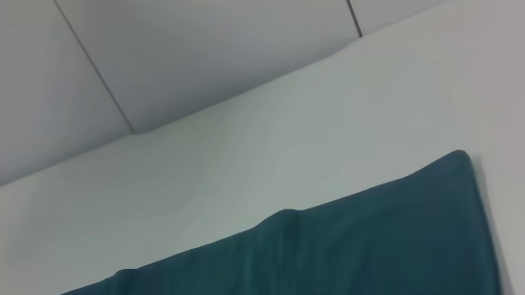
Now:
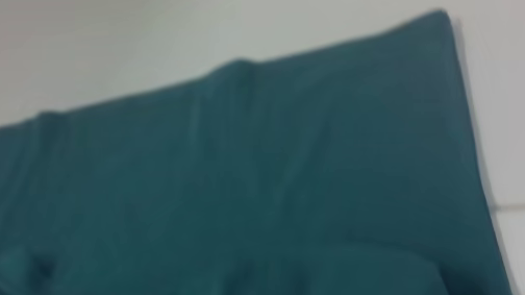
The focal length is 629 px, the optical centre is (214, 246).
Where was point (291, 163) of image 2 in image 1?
out of view
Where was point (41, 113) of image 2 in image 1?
[119, 271]
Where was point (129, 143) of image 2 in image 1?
[194, 291]
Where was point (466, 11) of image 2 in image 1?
[483, 151]
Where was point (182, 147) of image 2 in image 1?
[240, 290]
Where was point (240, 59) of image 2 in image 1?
[285, 210]
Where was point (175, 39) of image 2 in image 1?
[230, 198]
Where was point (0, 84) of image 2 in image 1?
[83, 251]
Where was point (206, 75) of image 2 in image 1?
[258, 226]
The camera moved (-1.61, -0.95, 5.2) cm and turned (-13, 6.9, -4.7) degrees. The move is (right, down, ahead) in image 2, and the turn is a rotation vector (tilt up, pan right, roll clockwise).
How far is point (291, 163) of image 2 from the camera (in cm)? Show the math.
Match in image 1: out of view, so can't triangulate
Depth ≈ 43.1 cm
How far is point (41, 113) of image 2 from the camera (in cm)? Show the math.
Match in image 1: (119, 271)
Lens distortion: small
Without the rotation = (119, 271) rotated by (13, -6.9, 4.7) degrees = (41, 114)
Parallax in y = 114 − 113 = 1 px, too small to triangulate
Depth ≈ 60.3 cm
